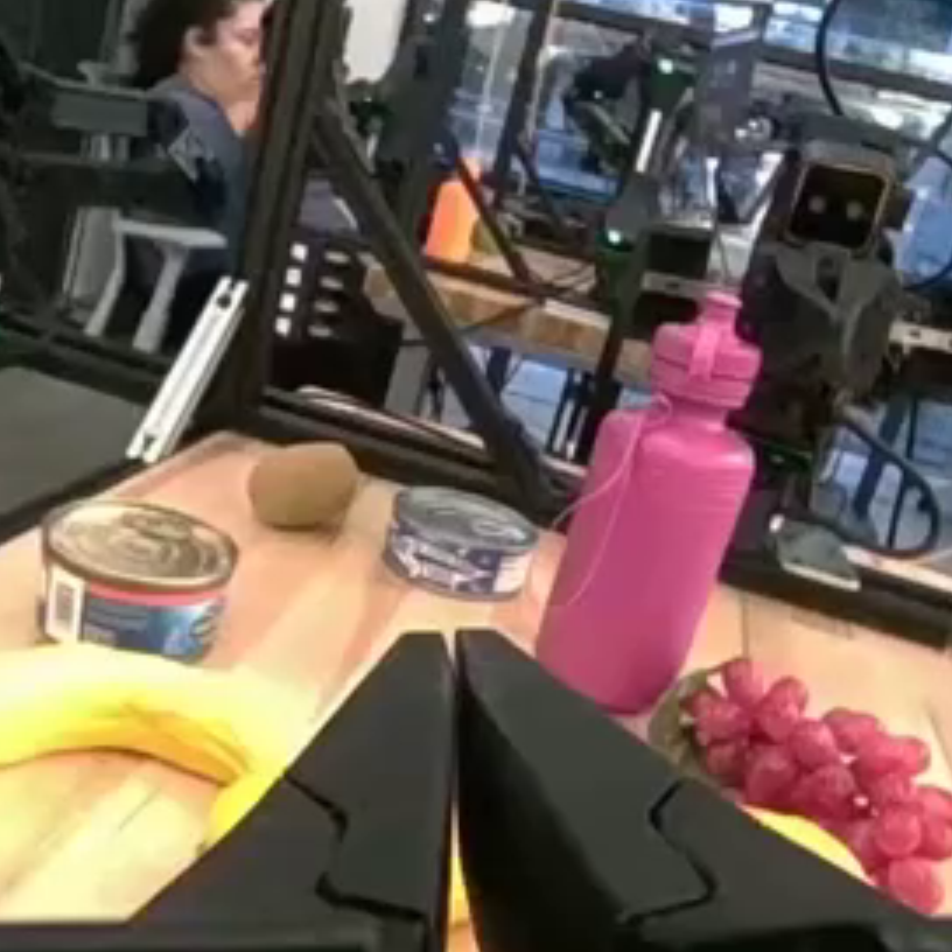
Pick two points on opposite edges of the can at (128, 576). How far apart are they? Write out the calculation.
Physical size ~ 7.6 cm
Edge pixels: (47, 563), (227, 592)
Size in the image = sqrt((227 - 47)**2 + (592 - 563)**2) = 182 px
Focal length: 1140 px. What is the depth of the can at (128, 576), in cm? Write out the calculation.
Depth = focal length * physical size / size in the image = 1140 * 7.6 / 182 = 47.6 cm
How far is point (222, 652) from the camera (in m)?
0.50
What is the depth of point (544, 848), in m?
0.07
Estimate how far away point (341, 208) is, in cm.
79.2
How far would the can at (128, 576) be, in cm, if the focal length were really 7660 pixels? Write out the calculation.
Depth = focal length * physical size / size in the image = 7660 * 7.6 / 182 = 319.9 cm
